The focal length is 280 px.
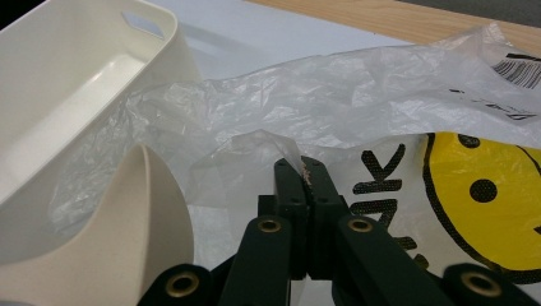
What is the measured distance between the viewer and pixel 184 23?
401 mm

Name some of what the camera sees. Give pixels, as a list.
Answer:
- bag (383,96)

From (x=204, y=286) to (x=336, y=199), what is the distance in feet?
0.14

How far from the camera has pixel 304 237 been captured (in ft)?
0.26

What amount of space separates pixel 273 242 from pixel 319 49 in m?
0.30

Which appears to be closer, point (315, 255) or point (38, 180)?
point (315, 255)

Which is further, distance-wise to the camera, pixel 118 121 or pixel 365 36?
pixel 365 36

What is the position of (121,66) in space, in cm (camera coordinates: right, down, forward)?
(-20.0, -11.6, 37.2)

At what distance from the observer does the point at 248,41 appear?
35.5 centimetres

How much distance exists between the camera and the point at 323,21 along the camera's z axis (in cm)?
34.9

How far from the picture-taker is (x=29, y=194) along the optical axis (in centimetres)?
18.3

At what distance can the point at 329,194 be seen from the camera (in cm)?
8.3

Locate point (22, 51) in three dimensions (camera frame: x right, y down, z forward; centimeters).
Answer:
(-27.5, -11.3, 30.6)

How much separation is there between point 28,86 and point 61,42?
64 mm

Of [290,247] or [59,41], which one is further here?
[59,41]

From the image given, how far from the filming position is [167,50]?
230 millimetres

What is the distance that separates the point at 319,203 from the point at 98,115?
0.616 ft

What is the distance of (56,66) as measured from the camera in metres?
0.34
